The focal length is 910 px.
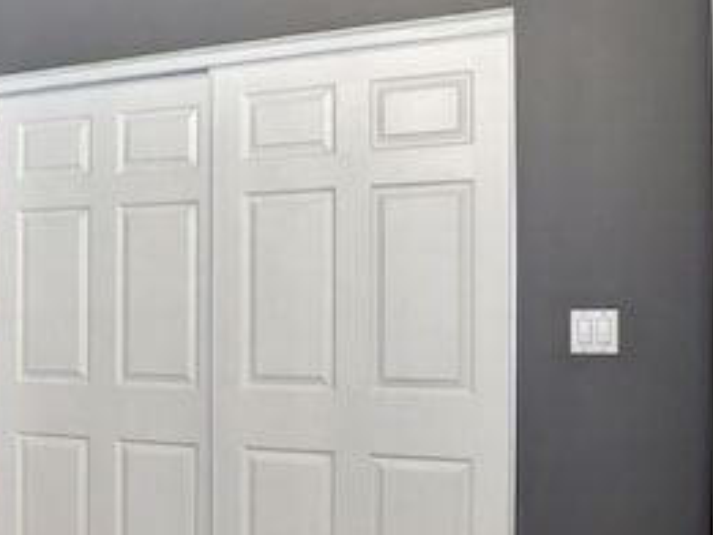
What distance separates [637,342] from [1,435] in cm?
213

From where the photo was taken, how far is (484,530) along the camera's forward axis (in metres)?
2.56

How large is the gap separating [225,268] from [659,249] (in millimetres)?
1237

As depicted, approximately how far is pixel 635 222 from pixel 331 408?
98cm

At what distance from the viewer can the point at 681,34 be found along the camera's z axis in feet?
8.05

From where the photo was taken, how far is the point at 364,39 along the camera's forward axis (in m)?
2.71

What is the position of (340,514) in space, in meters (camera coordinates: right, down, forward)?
(-0.06, 0.74, 2.69)

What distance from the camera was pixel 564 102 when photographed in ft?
8.30

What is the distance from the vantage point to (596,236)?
2486 millimetres

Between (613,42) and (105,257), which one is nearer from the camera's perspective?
(613,42)

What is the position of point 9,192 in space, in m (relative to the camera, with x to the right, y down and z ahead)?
(-1.23, -0.27, 3.12)

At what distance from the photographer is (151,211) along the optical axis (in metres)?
2.94

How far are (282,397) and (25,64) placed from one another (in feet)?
4.79

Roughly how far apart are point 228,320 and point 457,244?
0.74 meters

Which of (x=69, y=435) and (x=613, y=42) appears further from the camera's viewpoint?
(x=69, y=435)

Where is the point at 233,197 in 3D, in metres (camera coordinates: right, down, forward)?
(-0.39, -0.22, 2.83)

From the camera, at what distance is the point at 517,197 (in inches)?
100

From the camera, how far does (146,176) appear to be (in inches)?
116

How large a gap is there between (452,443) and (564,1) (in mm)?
1237

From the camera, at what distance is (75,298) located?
119 inches
